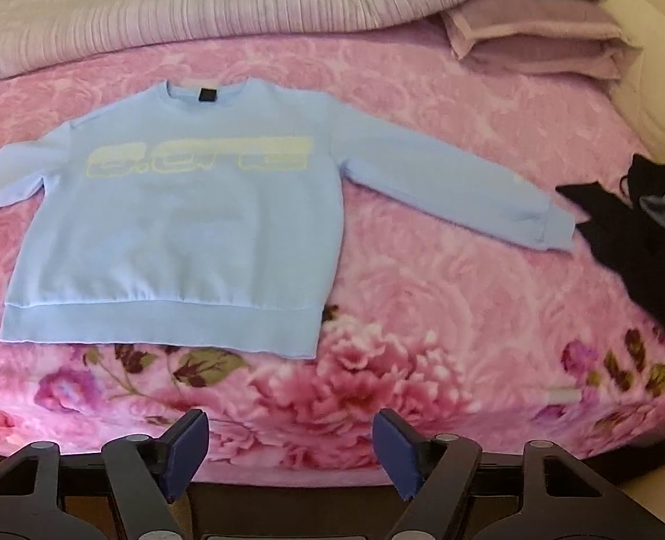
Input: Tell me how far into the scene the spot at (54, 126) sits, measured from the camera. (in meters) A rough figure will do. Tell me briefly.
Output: In camera coordinates, the spot at (54, 126) has a depth of 0.68 meters.
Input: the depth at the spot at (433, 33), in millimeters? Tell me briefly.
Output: From where the picture was taken, the spot at (433, 33) is about 910 millimeters away.
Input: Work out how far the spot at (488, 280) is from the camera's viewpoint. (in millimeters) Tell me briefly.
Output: In camera coordinates, the spot at (488, 280) has a depth of 525 millimeters.
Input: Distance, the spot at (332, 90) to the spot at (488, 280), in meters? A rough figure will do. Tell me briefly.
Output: The distance of the spot at (332, 90) from the spot at (488, 280) is about 0.46 meters.
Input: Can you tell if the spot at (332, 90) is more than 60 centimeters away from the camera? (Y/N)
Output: Y
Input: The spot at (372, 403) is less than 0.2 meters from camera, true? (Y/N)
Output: N
